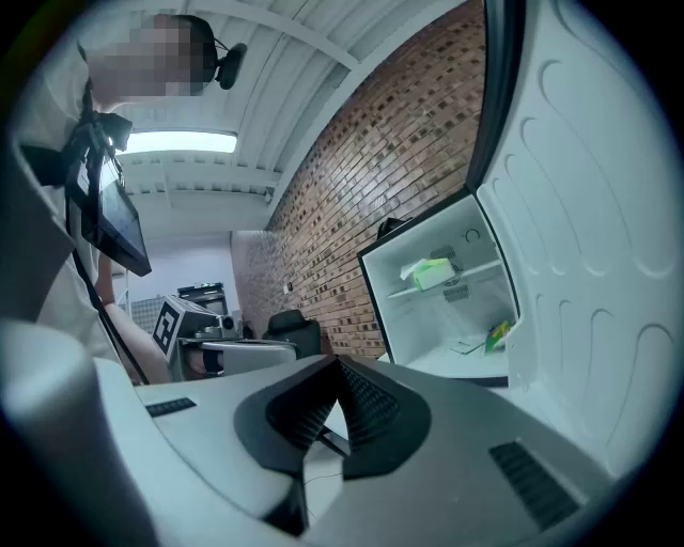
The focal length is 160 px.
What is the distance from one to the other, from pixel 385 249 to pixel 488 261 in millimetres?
330

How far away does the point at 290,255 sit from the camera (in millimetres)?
1706

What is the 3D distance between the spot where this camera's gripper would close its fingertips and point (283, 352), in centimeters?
5.9

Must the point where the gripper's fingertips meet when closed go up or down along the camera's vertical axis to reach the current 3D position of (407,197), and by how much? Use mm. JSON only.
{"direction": "up", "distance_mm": 421}

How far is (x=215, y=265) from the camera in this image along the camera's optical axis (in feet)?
16.635

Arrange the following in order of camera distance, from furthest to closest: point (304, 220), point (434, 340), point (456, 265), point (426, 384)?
1. point (304, 220)
2. point (434, 340)
3. point (456, 265)
4. point (426, 384)

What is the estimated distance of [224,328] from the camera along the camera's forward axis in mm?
181

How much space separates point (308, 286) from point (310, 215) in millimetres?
651

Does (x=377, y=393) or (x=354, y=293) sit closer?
(x=377, y=393)

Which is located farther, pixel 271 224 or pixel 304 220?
pixel 271 224

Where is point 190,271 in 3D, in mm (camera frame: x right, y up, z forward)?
(-5279, 47, 4492)

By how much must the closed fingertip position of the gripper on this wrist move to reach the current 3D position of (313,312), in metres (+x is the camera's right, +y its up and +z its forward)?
(-0.243, -0.320, 1.383)

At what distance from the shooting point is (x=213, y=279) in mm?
5018

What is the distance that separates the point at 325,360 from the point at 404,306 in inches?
20.98

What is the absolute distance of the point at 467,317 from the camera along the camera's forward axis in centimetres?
45.2

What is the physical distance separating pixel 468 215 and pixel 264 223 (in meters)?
2.454

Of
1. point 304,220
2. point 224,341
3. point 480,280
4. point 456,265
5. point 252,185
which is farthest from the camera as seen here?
point 252,185

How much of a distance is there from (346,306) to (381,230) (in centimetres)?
67.4

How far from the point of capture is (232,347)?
0.429 ft

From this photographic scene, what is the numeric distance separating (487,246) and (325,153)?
124.4 cm

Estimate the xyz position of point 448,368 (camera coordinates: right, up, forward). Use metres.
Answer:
(0.308, -0.270, 0.368)

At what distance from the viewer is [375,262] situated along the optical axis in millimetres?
550

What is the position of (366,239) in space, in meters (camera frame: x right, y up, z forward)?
(0.153, 0.197, 0.930)

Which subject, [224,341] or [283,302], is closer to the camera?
[224,341]

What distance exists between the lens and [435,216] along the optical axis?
13.13 inches

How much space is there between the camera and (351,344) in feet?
3.770

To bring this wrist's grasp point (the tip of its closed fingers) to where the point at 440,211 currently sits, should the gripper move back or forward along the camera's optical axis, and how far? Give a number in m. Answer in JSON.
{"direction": "forward", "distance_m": 0.214}
